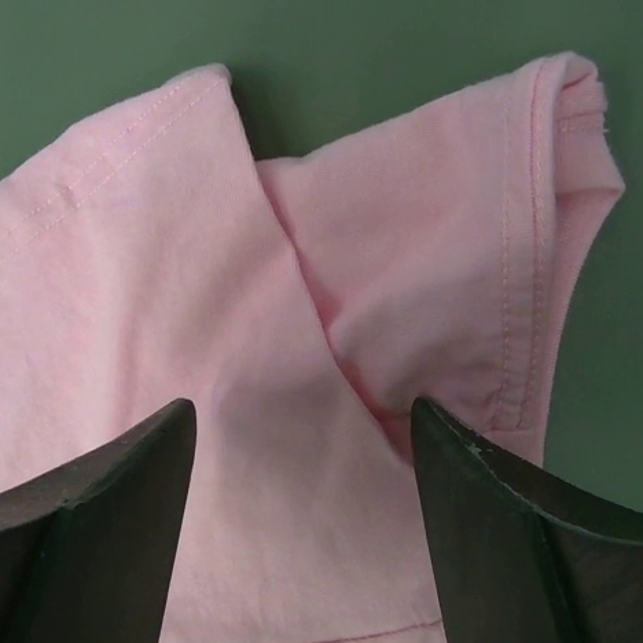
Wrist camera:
**Question:** fingers to the cloth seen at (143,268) how far
1: 33 mm
2: 9 mm
3: 64 mm
4: 17 mm
**Answer:** 3

